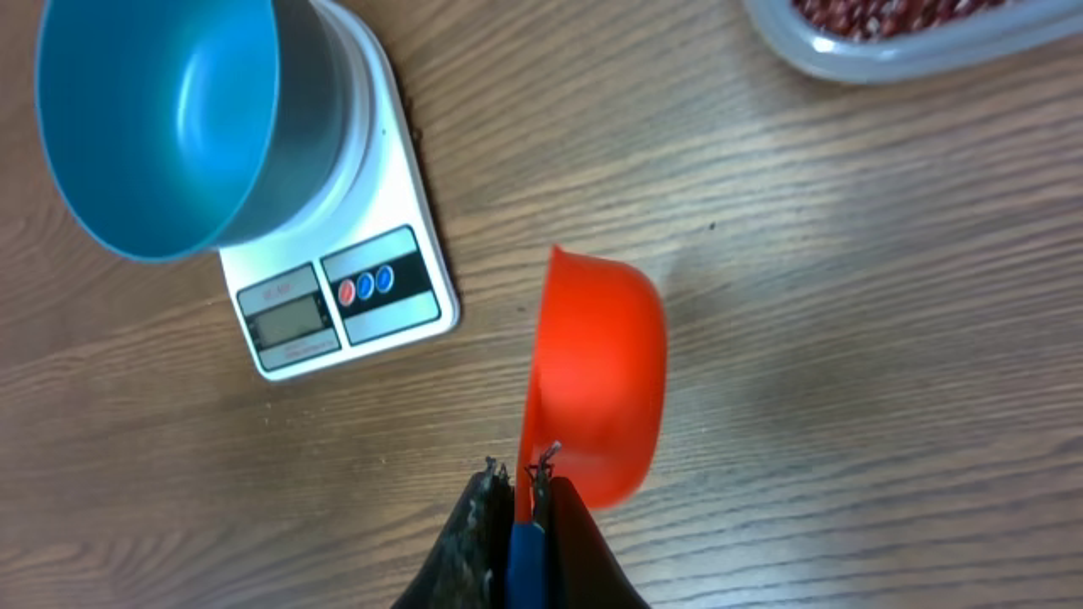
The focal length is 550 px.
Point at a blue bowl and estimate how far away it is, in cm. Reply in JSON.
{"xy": [193, 104], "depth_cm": 32.4}
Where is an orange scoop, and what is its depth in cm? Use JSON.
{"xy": [596, 391], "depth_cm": 11.3}
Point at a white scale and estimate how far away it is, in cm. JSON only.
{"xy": [340, 281], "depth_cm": 32.1}
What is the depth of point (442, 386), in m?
0.323
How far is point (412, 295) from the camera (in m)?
0.307
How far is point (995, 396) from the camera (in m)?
0.226
